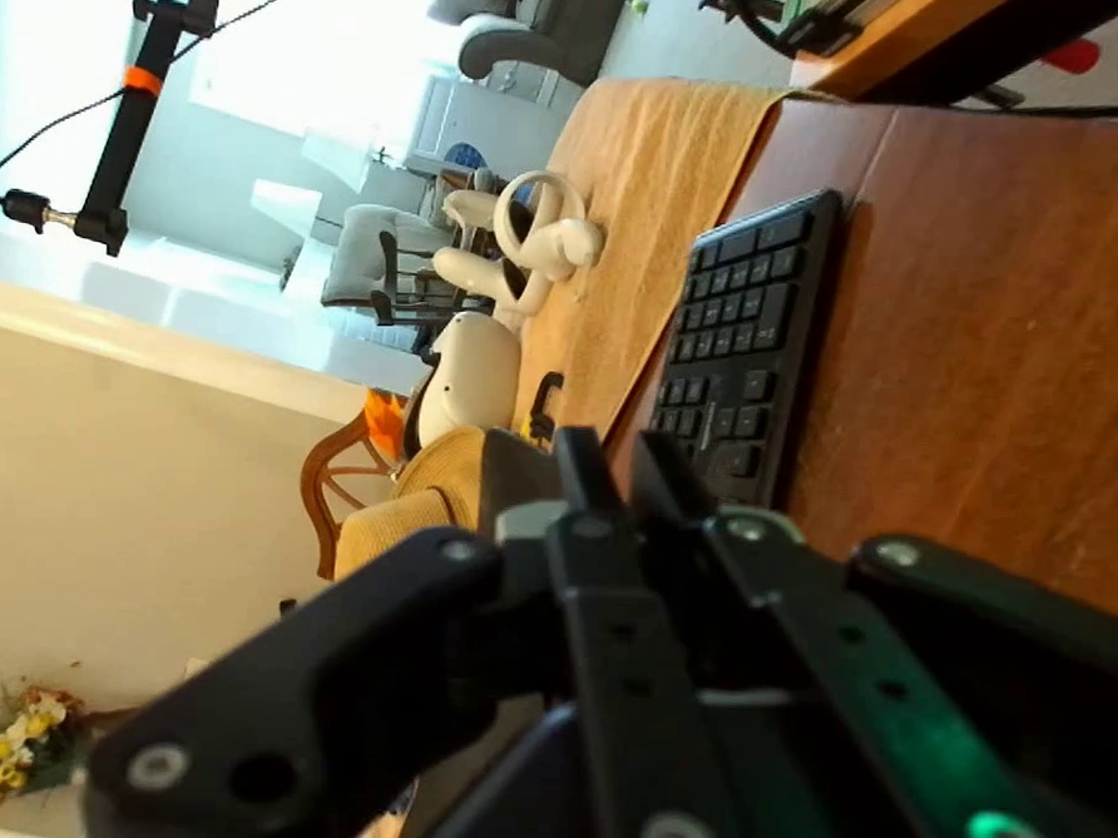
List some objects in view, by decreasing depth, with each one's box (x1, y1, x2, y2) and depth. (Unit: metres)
- wooden chair: [300, 415, 392, 580]; 1.893 m
- orange cushion: [363, 390, 405, 461]; 1.032 m
- straw hat: [333, 427, 484, 579]; 0.888 m
- black keyboard: [649, 190, 844, 509]; 0.483 m

